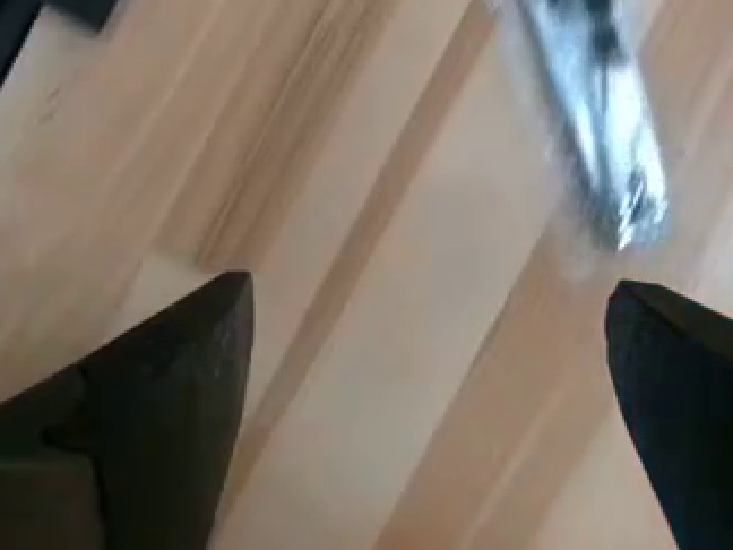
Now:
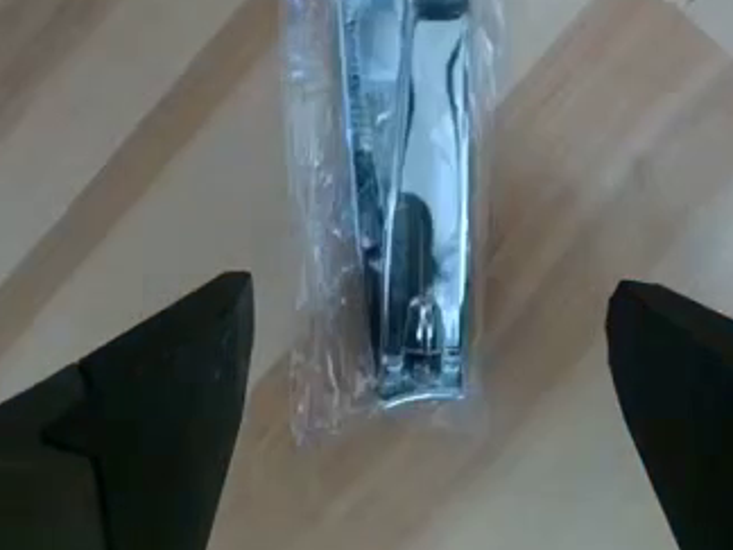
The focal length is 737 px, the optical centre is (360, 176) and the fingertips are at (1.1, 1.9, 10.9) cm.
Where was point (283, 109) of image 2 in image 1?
[507, 74]
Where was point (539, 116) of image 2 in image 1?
[668, 45]
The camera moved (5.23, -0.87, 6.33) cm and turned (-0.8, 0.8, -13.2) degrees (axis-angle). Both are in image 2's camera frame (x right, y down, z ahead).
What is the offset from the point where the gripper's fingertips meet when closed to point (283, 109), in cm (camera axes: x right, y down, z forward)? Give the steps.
In image 1: (507, 74)
Lens distortion: small
Without the rotation = (507, 74) rotated by (0.8, -0.8, 13.2) degrees = (517, 99)
Disparity in x = 517 - 283 = 234 px
Pixels from centre = 517 - 360 = 157 px
Depth = (focal length · move right - pixels from centre · move ahead) / disparity = (737 · 5.23 - 157 · 6.33) / 234 = (3854.51 - 993.81) / 234 = 2860.7 / 234 = 12.2 cm
Right of the camera = (x - centre x) · depth / focal length = (283 - 360) · 12.2 / 737 = -1.3 cm
Down from the camera = (y - centre y) · depth / focal length = (109 - 176) · 12.2 / 737 = -1.1 cm
From the fingertips = (right, down, depth) - fingertips = (-1.3, -1.1, 12.2) - (1.1, 1.9, 10.9) = (-2.4, -3.0, 1.3) cm
Is that point where the fingertips would close? no
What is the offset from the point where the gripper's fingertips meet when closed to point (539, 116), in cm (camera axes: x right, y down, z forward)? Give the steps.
In image 1: (668, 45)
Lens distortion: small
Without the rotation = (668, 45) rotated by (0.8, -0.8, 13.2) degrees = (679, 108)
Disparity in x = 679 - 539 = 140 px
Pixels from centre = 679 - 360 = 319 px
Depth = (focal length · move right - pixels from centre · move ahead) / disparity = (737 · 5.23 - 319 · 6.33) / 140 = (3854.51 - 2019.27) / 140 = 1835.24 / 140 = 13.1 cm
Right of the camera = (x - centre x) · depth / focal length = (539 - 360) · 13.1 / 737 = 3.2 cm
Down from the camera = (y - centre y) · depth / focal length = (116 - 176) · 13.1 / 737 = -1.1 cm
From the fingertips = (right, down, depth) - fingertips = (3.2, -1.1, 13.1) - (1.1, 1.9, 10.9) = (2.1, -3.0, 2.2) cm
Is that point where the fingertips would close? no
